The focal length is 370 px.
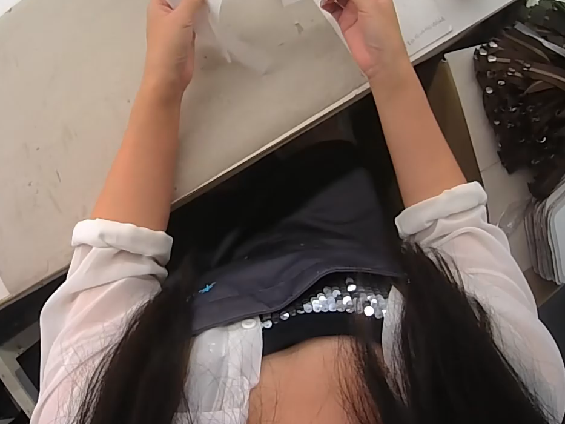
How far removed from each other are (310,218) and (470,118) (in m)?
0.301

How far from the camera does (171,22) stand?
31.6 centimetres

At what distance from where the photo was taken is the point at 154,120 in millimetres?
339

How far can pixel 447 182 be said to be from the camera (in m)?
0.390

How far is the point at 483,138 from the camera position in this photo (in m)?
0.492

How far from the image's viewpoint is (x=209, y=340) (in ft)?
0.884

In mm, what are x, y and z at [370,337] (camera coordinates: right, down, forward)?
(66, 92, 258)

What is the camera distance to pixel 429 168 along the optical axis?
1.251 feet

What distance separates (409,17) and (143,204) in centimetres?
41.5

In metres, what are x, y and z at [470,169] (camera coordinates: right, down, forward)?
(0.288, -0.054, 0.511)

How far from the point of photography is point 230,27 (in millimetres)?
408

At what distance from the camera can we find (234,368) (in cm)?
24.6

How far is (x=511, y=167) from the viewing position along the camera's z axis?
49.5cm

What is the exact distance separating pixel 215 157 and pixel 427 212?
251 mm

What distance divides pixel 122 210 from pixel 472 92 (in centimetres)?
49.6

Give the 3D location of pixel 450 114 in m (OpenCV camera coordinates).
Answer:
(0.259, -0.135, 0.509)
